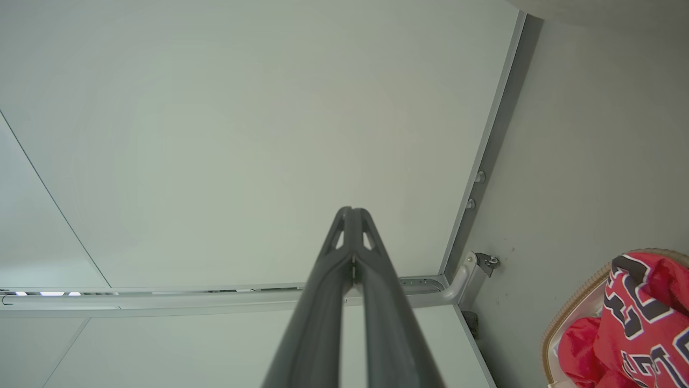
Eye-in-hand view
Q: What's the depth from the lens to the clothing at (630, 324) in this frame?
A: 26.2 cm
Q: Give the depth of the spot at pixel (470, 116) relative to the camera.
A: 65.7 cm
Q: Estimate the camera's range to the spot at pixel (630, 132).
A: 40.7 cm
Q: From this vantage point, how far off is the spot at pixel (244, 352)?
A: 69.7 cm
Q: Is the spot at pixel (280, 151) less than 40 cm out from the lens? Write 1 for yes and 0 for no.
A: 0
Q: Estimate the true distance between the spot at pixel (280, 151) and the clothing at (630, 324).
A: 65.8 cm
